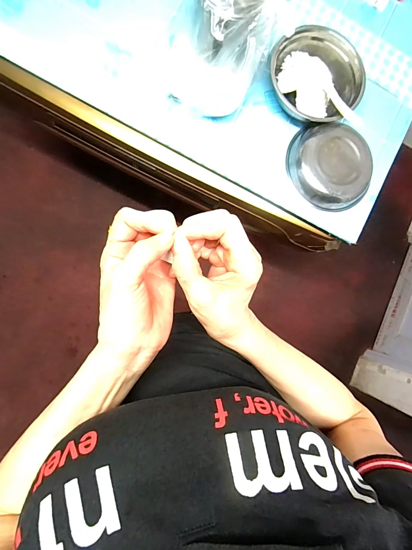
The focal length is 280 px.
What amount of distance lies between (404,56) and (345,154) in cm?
28.6

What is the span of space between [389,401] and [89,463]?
133.1 cm

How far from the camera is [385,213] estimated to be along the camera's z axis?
1.318 m

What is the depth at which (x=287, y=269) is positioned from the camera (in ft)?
4.498

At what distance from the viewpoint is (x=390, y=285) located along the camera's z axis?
1444 mm

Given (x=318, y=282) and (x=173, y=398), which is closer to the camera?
(x=173, y=398)

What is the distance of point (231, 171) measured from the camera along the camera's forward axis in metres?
0.558

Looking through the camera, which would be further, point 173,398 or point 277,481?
point 173,398

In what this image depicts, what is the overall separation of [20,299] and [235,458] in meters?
1.294

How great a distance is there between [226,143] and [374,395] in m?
1.247

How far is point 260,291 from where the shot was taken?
1367mm

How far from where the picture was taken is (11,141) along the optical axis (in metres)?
1.222

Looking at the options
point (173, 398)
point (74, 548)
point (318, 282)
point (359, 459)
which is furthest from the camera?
point (318, 282)

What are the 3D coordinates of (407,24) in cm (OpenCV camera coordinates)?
(44.2, -54.7, 61.4)

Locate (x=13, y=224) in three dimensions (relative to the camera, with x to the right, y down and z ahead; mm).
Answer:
(-805, -212, 1173)

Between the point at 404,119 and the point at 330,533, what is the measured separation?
739 millimetres

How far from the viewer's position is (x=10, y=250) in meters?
1.182

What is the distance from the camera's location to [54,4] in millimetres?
522

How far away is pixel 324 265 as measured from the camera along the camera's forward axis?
4.551 ft

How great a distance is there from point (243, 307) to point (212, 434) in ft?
0.337

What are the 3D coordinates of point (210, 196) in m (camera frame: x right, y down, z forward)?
(0.010, -0.172, 0.614)

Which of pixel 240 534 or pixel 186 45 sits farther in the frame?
pixel 186 45

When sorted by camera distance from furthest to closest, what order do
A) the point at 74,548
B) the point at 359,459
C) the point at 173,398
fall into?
the point at 359,459 > the point at 173,398 > the point at 74,548
